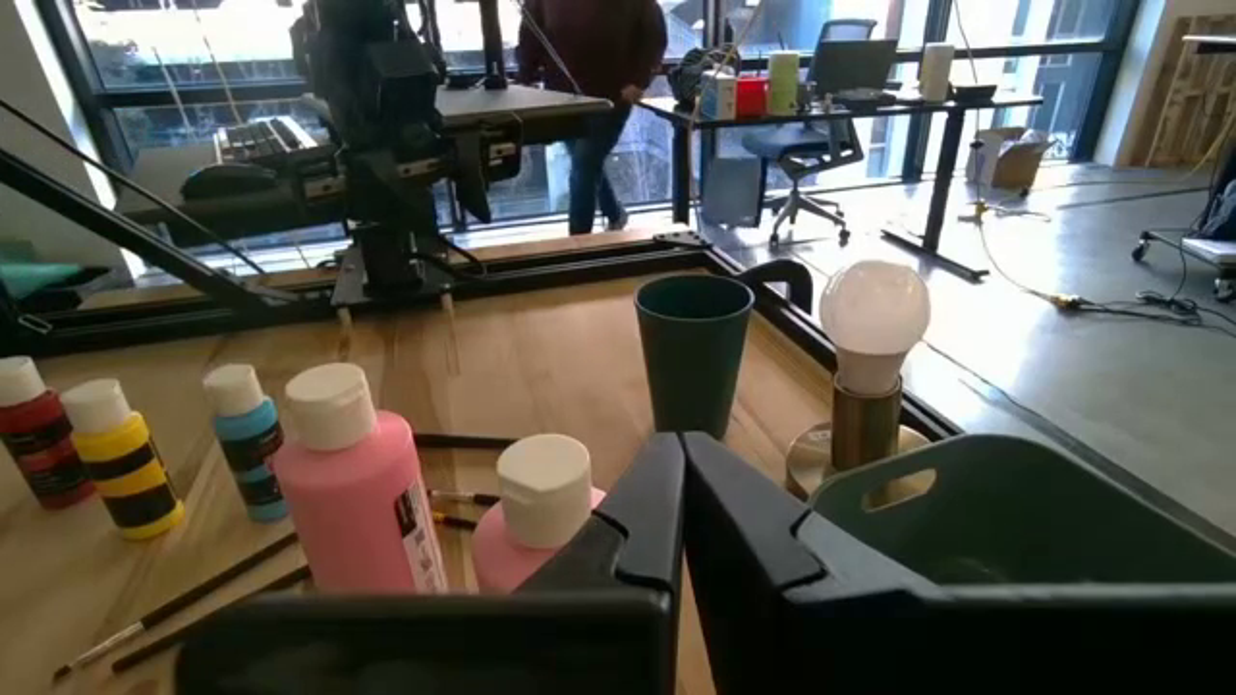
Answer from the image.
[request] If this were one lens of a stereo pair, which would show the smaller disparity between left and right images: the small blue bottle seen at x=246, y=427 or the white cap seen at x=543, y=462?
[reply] the small blue bottle
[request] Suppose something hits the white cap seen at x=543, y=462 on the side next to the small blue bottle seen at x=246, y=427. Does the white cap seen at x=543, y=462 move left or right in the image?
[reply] right
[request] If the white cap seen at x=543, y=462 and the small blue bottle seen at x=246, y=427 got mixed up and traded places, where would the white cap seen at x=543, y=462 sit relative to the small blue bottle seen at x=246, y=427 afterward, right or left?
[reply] left
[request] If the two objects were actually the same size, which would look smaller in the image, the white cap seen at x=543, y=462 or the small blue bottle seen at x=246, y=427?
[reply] the small blue bottle
